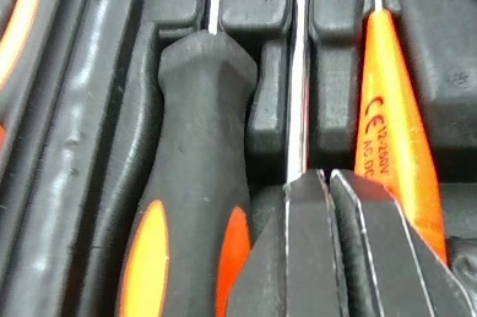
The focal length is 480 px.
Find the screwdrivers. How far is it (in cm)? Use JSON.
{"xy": [186, 273], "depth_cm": 8.6}
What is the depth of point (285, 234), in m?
0.069
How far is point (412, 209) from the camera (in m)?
0.095
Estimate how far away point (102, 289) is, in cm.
9.2
